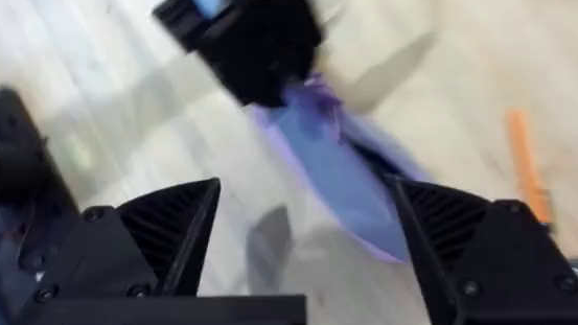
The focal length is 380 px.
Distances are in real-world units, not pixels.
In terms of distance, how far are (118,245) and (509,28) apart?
409 millimetres

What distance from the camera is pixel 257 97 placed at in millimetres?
298

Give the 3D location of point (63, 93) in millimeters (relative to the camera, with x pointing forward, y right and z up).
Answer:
(430, -250, 77)

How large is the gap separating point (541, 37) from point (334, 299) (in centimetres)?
33.4

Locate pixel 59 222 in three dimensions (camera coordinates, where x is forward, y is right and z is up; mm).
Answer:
(402, -236, -61)

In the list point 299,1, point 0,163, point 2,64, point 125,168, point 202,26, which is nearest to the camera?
point 202,26

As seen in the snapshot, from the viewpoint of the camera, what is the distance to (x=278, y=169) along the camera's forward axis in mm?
392

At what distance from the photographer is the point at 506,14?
38.1 cm

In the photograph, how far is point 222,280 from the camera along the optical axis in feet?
1.264

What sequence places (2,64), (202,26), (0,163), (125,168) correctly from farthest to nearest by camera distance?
(2,64), (125,168), (0,163), (202,26)

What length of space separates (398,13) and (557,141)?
0.202 meters

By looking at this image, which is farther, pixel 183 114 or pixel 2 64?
pixel 2 64

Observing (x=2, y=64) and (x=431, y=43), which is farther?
(x=2, y=64)

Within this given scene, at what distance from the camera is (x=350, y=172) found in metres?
0.290

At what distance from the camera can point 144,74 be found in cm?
42.1

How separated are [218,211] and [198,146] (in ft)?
0.236

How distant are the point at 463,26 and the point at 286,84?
213mm

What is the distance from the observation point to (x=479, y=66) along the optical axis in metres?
0.379

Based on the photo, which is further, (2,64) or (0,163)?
(2,64)

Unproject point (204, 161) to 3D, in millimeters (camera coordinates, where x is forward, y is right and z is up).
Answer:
(402, -88, 1)

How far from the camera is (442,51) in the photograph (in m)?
0.385

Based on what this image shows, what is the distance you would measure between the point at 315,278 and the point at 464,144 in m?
0.198

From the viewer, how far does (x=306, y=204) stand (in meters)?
0.385
